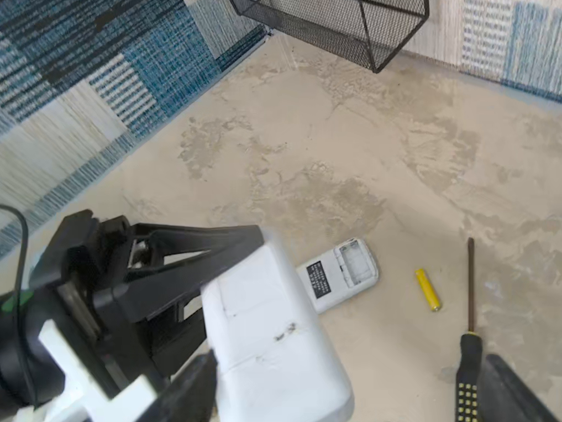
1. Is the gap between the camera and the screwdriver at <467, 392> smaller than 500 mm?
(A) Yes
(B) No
A
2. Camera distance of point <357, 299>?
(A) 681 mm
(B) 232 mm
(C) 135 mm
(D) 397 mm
D
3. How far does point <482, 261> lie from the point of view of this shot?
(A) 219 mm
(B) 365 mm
B
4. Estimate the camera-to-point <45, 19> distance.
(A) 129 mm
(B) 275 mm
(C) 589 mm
C
